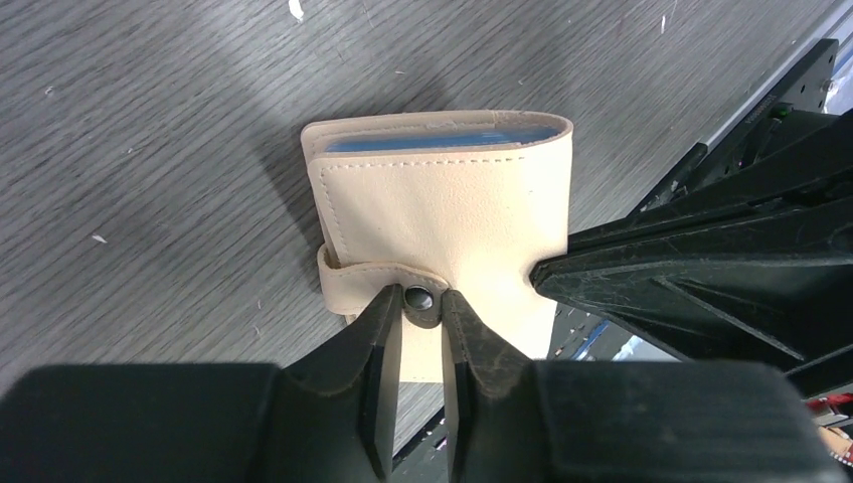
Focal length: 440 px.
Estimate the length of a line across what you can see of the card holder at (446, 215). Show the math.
Real span ~ 8.1 cm
Opposite edges: (318, 252), (566, 241)
Span in the image = sqrt((566 - 318)**2 + (252 - 241)**2) = 248 px
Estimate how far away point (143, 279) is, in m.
0.123
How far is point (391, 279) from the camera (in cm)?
14.2
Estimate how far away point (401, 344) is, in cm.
15.8
